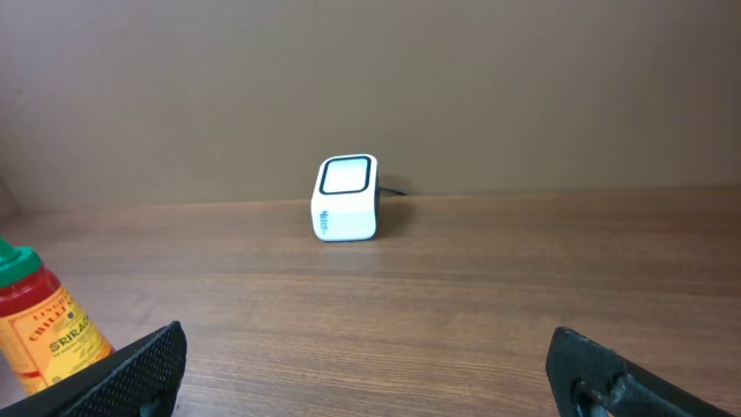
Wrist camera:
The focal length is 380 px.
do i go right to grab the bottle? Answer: nope
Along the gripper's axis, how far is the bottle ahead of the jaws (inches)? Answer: approx. 5 in
